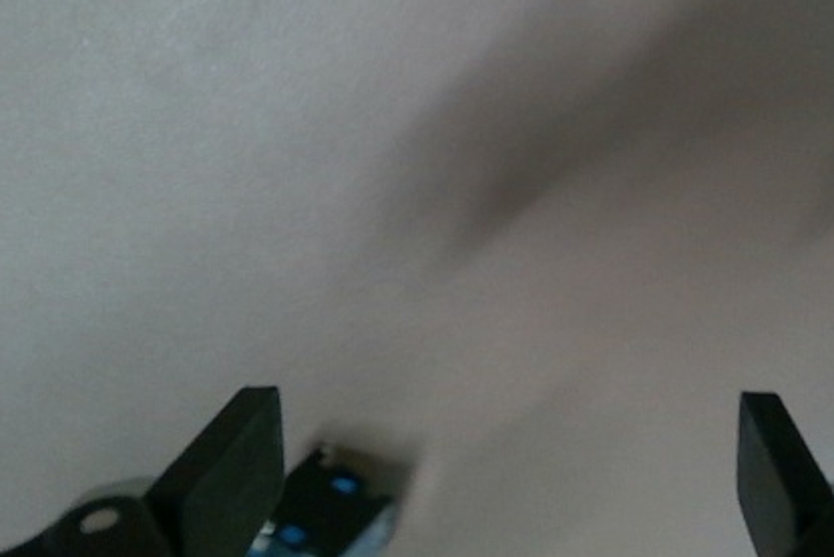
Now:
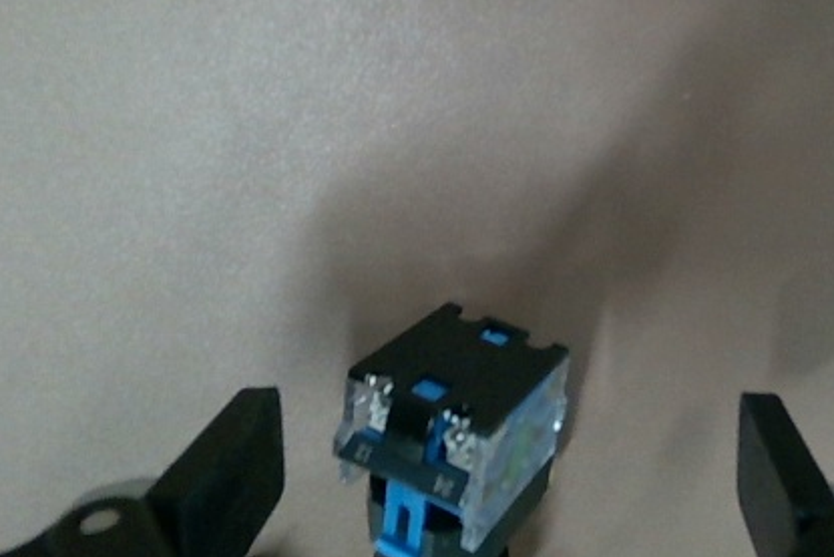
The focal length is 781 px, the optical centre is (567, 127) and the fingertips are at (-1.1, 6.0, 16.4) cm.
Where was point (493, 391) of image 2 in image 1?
[336, 536]
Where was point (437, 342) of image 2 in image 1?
[303, 490]
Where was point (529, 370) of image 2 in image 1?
[362, 518]
